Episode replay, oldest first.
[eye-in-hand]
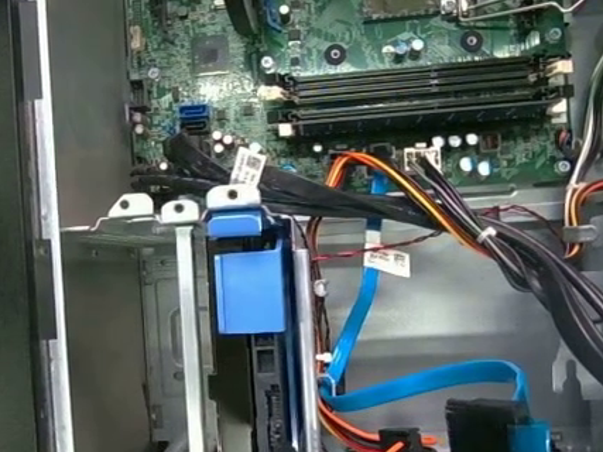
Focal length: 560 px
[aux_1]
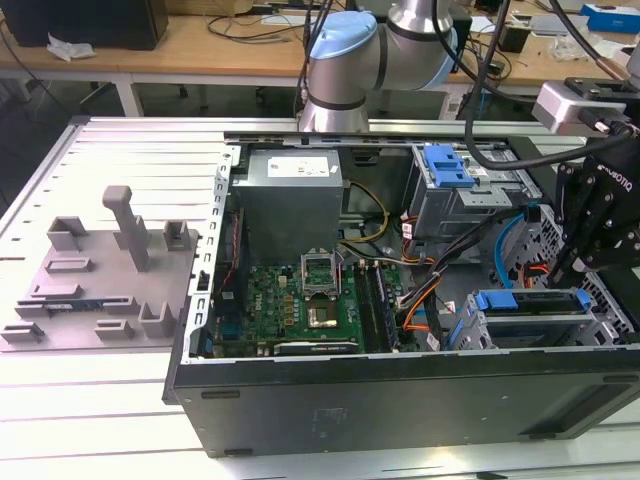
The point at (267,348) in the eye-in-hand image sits 183 mm from the camera.
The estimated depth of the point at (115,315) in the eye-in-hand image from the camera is 278 mm.
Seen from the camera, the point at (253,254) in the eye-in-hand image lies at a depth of 180 mm.
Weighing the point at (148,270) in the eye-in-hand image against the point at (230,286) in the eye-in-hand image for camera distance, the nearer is the point at (230,286) in the eye-in-hand image.
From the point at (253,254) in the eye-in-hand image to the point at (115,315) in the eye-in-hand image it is 131 mm.
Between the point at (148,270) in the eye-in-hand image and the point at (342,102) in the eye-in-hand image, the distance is 150 mm.
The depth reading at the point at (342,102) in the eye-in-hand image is 322 mm.
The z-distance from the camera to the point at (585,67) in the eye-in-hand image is 333 mm.
